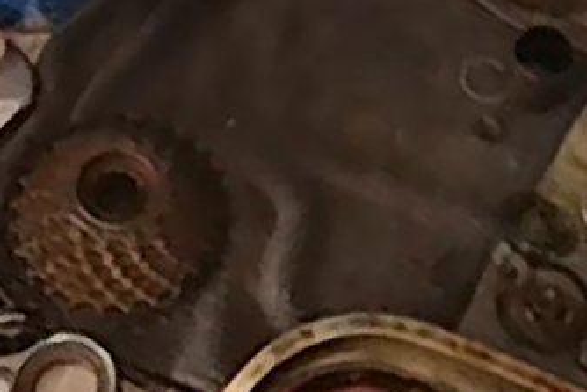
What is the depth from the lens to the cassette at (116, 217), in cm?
60.3
